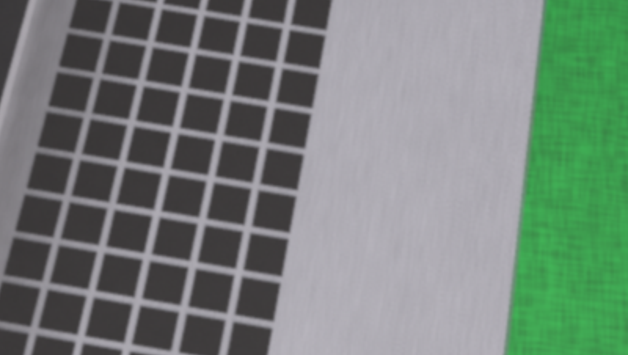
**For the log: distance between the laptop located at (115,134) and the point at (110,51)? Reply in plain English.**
Around 3.9 centimeters, point to point.

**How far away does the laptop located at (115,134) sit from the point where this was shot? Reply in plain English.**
55.4 centimeters from the camera.

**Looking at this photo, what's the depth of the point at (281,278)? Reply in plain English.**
53.5 centimeters, roughly.

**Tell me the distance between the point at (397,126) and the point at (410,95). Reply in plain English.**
The distance is about 1.6 centimeters.

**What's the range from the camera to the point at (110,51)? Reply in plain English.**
It's about 56.8 centimeters away.

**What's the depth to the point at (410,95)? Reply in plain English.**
I'd estimate 56.7 centimeters.

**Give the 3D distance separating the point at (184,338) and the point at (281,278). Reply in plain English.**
Somewhere around 4.6 centimeters.

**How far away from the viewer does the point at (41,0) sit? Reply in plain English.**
The depth is 57.7 centimeters.

